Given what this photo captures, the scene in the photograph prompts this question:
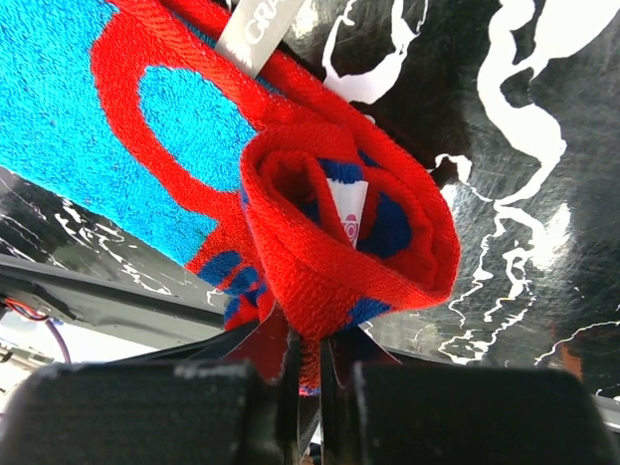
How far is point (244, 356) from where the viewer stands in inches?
3.06

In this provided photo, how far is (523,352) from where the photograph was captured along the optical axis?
197mm

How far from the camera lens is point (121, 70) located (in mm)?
117

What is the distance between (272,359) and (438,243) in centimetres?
6.3

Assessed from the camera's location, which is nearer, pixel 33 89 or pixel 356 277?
pixel 356 277

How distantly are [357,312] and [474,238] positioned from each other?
65 mm

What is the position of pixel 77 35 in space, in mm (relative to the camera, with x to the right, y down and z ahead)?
(-67, -56, 112)

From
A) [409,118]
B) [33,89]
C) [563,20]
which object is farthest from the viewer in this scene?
[33,89]

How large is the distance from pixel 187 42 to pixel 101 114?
2.00 inches

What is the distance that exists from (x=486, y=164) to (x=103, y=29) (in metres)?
0.11

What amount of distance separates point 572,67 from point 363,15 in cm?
4.7

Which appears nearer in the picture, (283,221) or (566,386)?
(566,386)

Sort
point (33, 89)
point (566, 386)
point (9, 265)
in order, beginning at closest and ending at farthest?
point (566, 386) → point (33, 89) → point (9, 265)

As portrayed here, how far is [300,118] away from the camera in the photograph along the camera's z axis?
0.352 feet

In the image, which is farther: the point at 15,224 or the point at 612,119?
the point at 15,224

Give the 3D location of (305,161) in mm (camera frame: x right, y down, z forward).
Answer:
(-1, -17, 97)

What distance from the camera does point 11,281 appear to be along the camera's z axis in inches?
14.63

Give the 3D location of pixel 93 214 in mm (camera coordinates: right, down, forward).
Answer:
(-118, -10, 212)

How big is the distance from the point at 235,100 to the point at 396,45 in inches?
1.81

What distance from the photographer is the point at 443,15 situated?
82mm

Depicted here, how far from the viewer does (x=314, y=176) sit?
0.10m

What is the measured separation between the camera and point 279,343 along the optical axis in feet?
0.28

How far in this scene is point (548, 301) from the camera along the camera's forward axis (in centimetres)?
15.4
